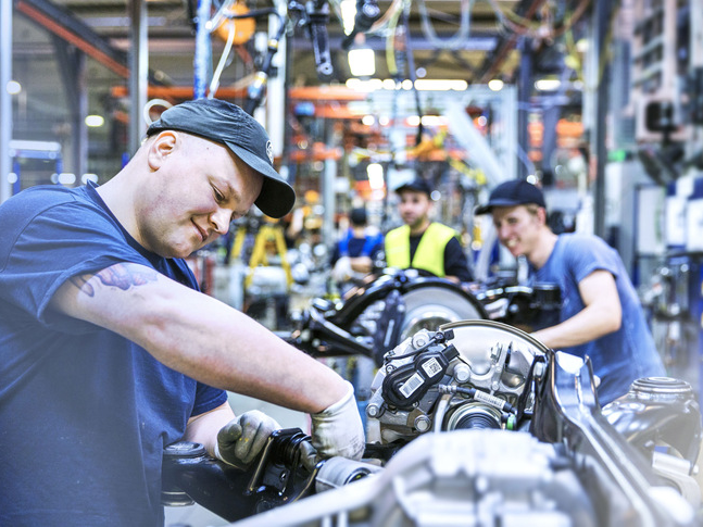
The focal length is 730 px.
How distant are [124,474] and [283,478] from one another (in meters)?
0.28

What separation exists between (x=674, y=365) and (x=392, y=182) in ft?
11.3

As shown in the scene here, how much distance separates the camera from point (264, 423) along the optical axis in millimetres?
1385

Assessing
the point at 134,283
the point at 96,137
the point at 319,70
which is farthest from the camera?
the point at 96,137

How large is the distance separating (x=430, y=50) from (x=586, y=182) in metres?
3.64

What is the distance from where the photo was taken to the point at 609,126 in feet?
24.9

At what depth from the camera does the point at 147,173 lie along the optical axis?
1.36 metres

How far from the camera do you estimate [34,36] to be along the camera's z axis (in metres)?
9.60

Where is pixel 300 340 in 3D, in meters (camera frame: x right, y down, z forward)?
(-0.23, 0.35, 3.31)

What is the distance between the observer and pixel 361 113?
9.58 meters

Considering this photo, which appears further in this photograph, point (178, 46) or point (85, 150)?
point (178, 46)

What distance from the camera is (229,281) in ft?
26.5

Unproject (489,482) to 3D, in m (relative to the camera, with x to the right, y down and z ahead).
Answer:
(0.13, 0.21, 0.71)

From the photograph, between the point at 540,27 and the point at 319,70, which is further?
the point at 540,27

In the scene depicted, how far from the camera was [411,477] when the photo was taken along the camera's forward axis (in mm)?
736

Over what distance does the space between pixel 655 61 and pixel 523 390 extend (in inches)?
225

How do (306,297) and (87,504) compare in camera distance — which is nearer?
(87,504)

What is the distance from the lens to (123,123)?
1178cm

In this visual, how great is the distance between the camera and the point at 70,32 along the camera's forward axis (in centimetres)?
687

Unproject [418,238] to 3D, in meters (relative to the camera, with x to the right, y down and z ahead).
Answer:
(0.45, -0.17, 4.91)

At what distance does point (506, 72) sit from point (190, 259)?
6.78m

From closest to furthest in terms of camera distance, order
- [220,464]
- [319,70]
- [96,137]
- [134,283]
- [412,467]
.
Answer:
[412,467] → [134,283] → [220,464] → [319,70] → [96,137]

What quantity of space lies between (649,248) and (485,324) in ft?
18.6
